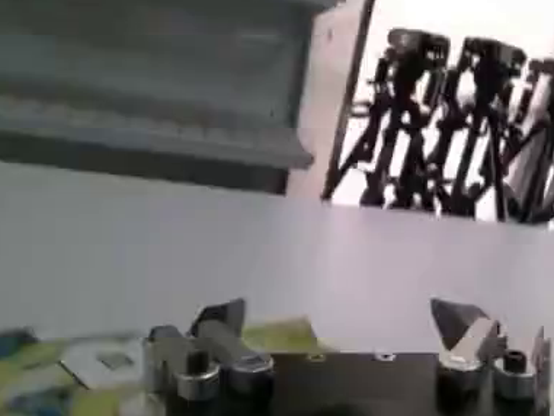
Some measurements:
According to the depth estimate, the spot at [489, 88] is 1.3 meters from the camera.
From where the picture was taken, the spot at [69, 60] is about 1.3 meters away.
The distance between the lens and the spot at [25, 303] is 0.3 meters.
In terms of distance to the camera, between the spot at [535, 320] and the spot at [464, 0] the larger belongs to the spot at [464, 0].
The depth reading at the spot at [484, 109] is 1.3 meters.
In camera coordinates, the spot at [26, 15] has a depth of 1.2 meters.
